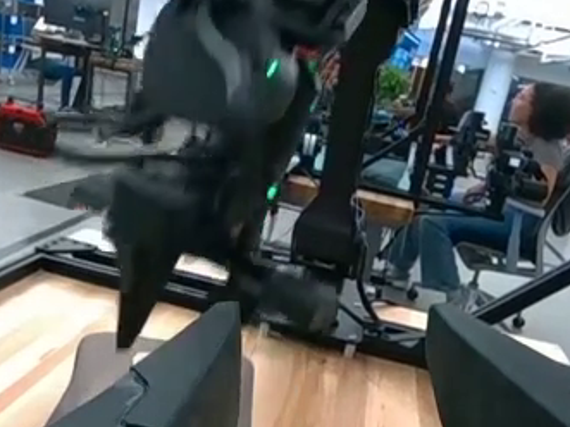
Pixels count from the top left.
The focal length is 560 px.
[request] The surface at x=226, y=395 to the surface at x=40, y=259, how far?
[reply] 71.3 cm
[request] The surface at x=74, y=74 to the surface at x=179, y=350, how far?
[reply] 597.0 cm
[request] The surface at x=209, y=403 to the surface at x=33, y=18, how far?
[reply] 623.2 cm
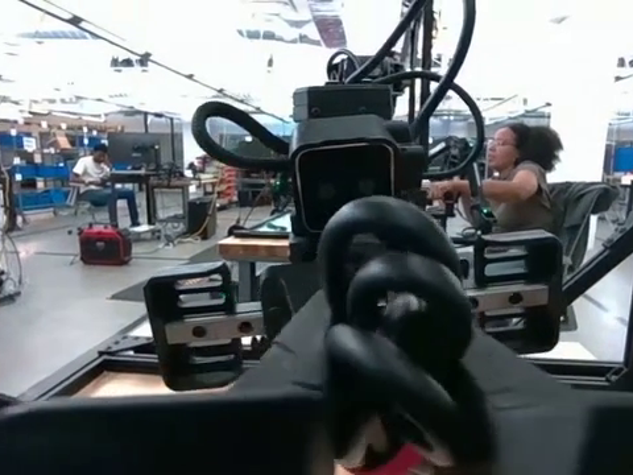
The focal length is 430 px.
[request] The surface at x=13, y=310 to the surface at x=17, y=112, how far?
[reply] 267.6 cm
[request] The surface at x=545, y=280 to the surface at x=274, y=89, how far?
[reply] 524.3 cm
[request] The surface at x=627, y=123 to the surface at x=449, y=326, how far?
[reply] 538.6 cm
